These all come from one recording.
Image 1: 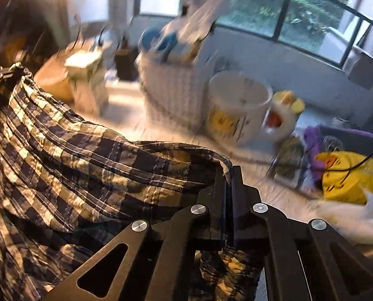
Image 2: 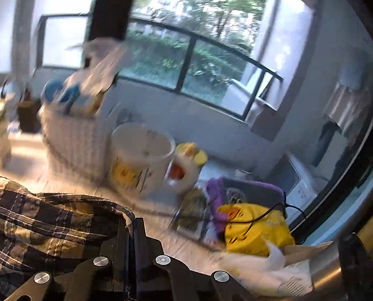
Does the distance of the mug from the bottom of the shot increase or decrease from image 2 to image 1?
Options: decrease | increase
increase
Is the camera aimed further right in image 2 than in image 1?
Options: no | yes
yes
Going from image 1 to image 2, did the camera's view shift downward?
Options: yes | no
no
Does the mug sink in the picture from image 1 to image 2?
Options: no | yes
yes
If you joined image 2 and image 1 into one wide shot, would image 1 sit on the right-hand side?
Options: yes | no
no
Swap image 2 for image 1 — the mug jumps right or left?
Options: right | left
right
